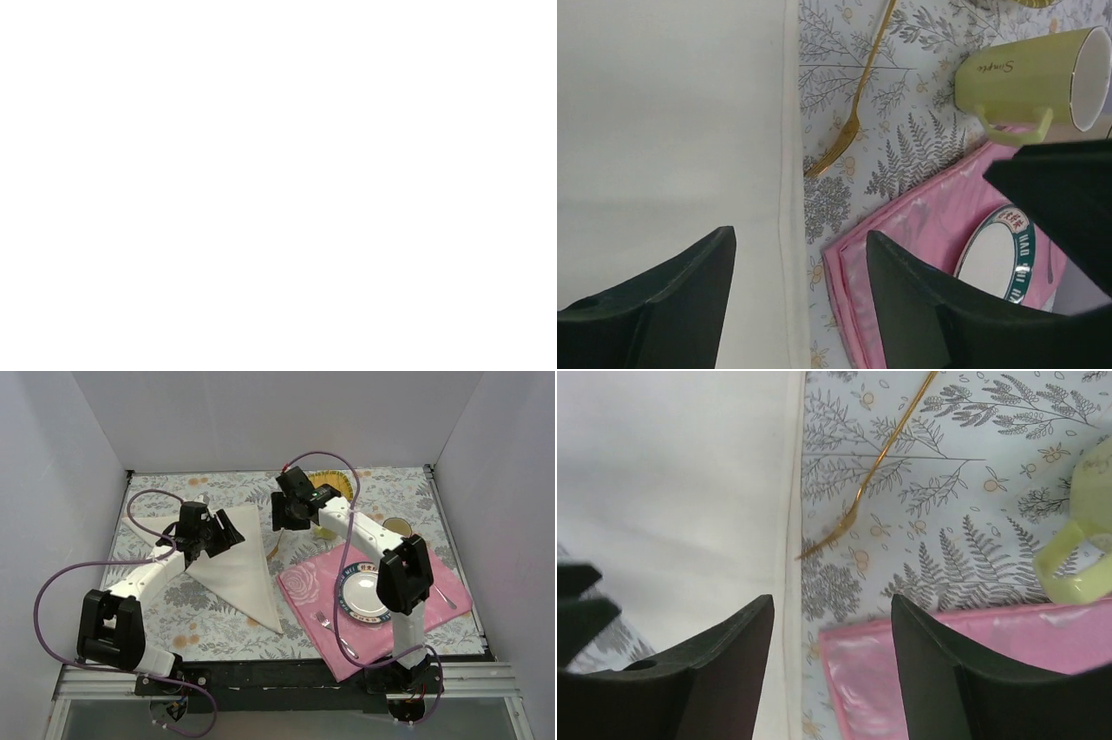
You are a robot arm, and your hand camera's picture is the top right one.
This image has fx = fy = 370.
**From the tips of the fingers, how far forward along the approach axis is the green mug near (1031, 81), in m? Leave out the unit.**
0.186

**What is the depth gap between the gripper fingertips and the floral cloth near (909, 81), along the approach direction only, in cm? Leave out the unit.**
21.5

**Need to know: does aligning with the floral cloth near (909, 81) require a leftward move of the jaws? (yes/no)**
No

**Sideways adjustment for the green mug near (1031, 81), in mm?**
191 right

